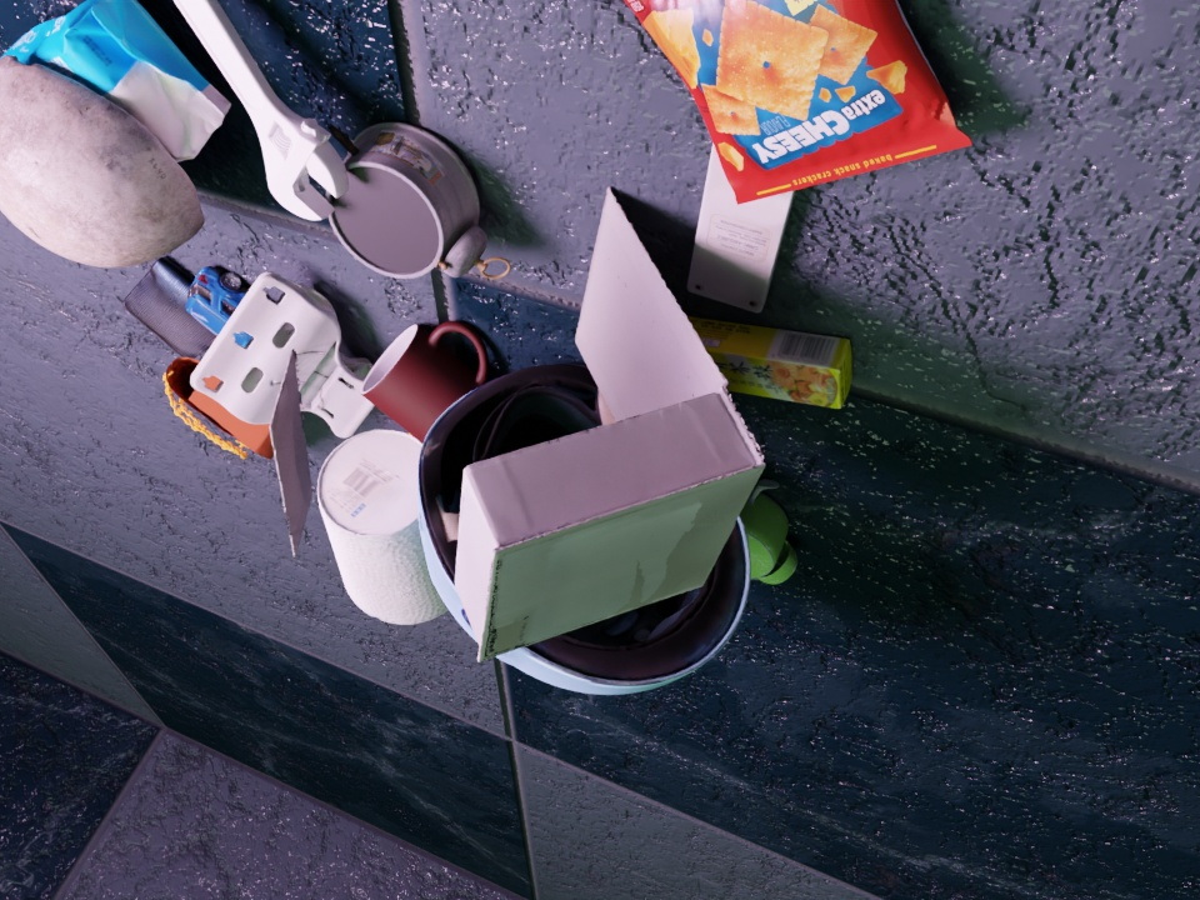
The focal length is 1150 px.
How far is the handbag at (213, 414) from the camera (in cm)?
109.7
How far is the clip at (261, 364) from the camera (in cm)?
97.7
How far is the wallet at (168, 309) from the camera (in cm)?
108.3
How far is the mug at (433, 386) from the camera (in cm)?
93.4
